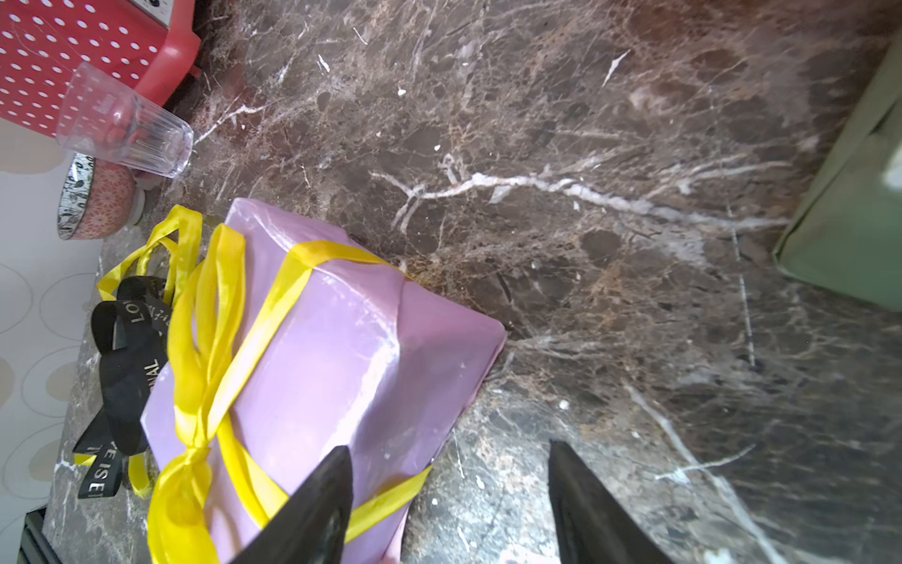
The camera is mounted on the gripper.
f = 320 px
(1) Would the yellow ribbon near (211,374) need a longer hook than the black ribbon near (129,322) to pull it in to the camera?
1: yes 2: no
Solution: 2
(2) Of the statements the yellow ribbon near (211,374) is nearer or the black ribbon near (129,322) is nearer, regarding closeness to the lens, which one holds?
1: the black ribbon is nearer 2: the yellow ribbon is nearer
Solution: 2
